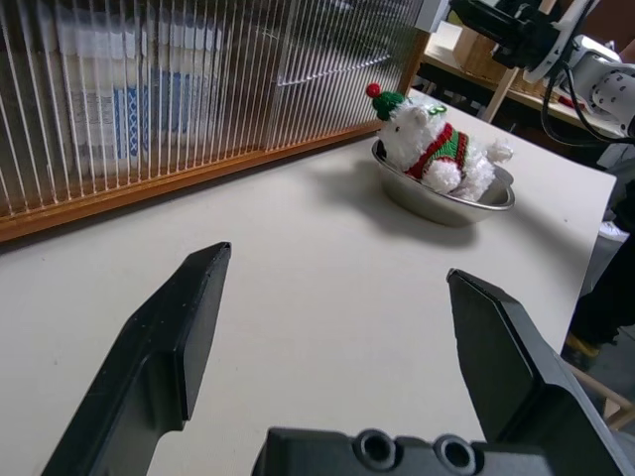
### When you look at this picture and think about how far things are from the camera, which would you say is nearer, the point at (39,281) or the point at (223,114)? Tell me briefly.
The point at (39,281) is in front.

### In terms of distance to the camera, which is greater: the point at (161,342) or the point at (454,275)? Tell me briefly.
The farther one is the point at (454,275).

### Can you tell how far the point at (329,375) is from the camera in inches? Tell me briefly.
Looks like 8.3 inches.

### Is the camera closer to the point at (42,84) than to the point at (115,164)?
Yes

### How much distance lies between the point at (454,275) and the point at (42,84), point to point in inches? Tell me briefly.
Around 8.5 inches, point to point.

